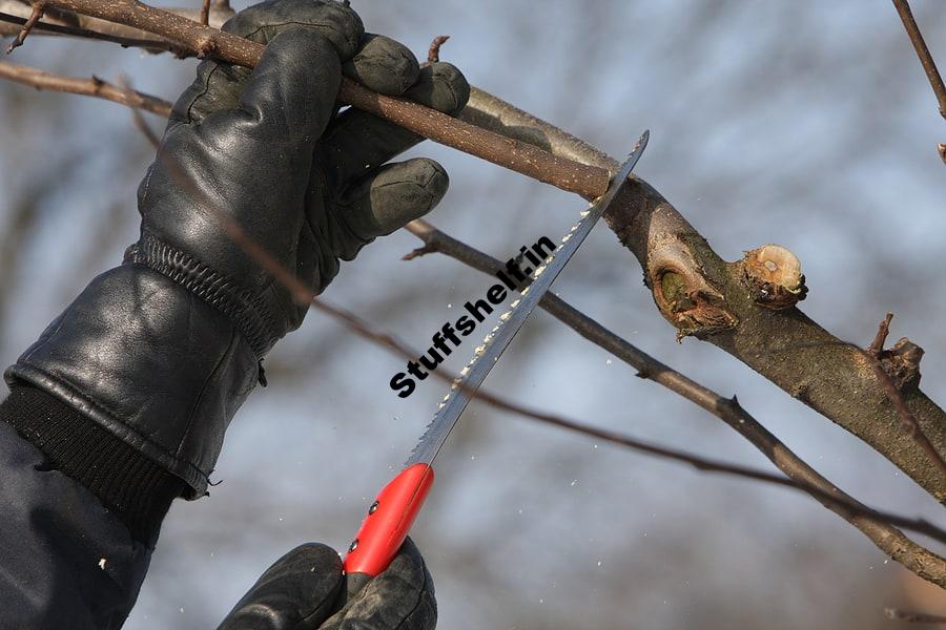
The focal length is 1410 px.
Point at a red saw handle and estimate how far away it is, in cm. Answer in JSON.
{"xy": [387, 525], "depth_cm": 70.7}
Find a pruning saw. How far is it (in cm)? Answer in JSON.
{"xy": [451, 408], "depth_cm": 73.1}
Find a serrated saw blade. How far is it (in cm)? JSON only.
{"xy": [515, 320], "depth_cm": 75.9}
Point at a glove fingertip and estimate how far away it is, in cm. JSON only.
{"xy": [407, 192], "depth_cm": 81.7}
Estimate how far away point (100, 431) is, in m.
0.772
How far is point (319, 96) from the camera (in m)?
0.785
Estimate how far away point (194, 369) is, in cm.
79.8
